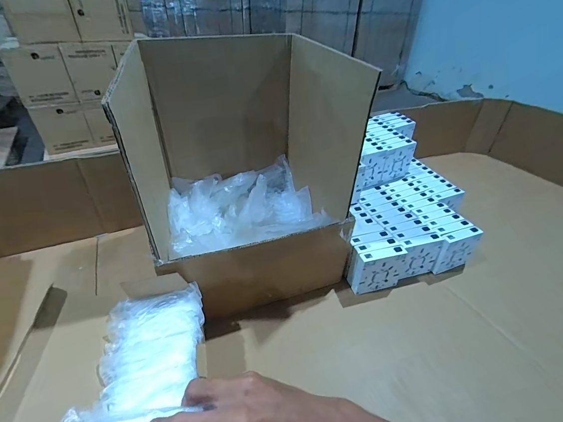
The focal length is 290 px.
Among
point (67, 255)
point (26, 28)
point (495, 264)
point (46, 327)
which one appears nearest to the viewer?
point (46, 327)

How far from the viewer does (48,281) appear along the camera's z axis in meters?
0.53

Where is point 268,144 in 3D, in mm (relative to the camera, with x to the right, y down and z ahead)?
(-30, -155, 682)

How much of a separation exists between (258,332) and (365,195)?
36.4 centimetres

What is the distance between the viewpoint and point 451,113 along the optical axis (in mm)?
1073

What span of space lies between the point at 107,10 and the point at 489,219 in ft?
8.59

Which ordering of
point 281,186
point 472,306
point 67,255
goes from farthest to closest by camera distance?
point 281,186
point 67,255
point 472,306

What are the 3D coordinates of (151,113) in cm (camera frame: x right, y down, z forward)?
(-23.6, -17.6, 53.1)

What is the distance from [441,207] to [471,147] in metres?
0.54

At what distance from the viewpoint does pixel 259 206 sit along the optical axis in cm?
53.9

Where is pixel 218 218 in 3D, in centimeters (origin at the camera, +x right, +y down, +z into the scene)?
(-12.9, 1.6, 59.6)

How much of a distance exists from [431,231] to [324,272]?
0.718ft

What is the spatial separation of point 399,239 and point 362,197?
143 mm

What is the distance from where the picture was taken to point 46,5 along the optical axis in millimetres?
1947

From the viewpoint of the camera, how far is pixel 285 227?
1.744 feet

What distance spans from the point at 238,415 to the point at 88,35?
2696 mm

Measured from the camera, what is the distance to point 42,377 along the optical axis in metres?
0.29

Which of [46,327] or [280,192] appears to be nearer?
[46,327]

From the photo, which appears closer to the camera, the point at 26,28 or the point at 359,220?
the point at 359,220

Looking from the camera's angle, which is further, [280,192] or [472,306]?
[280,192]

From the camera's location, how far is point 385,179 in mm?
680

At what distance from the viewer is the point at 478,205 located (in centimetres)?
102.7

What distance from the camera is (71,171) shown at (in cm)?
55.5
